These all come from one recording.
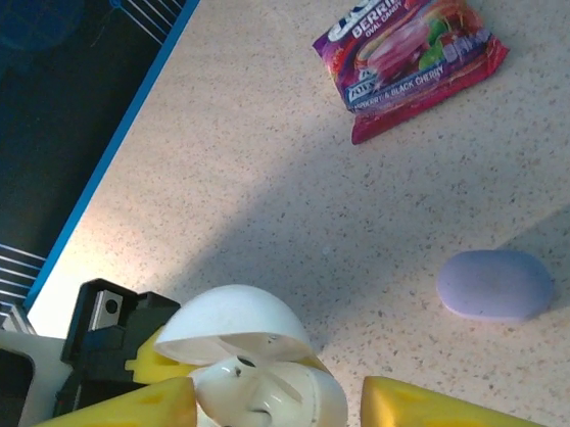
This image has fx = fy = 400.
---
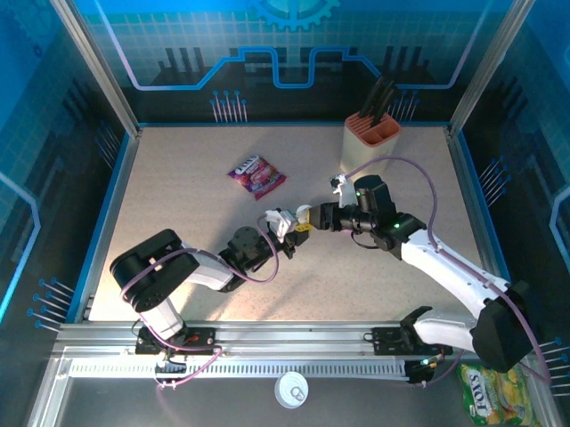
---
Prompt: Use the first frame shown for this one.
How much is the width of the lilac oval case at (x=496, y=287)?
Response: For the lilac oval case at (x=496, y=287), the width is 4.1 centimeters.

